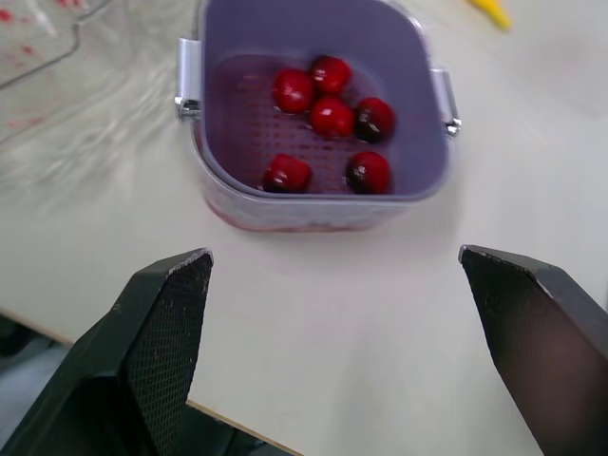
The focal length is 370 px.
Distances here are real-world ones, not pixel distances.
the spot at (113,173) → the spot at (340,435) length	22.4cm
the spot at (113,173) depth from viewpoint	24.5cm
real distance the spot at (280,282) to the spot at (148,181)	11.0cm
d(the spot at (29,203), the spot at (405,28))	26.3cm
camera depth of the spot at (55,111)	24.5cm
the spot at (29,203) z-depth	22.8cm
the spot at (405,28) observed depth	24.4cm
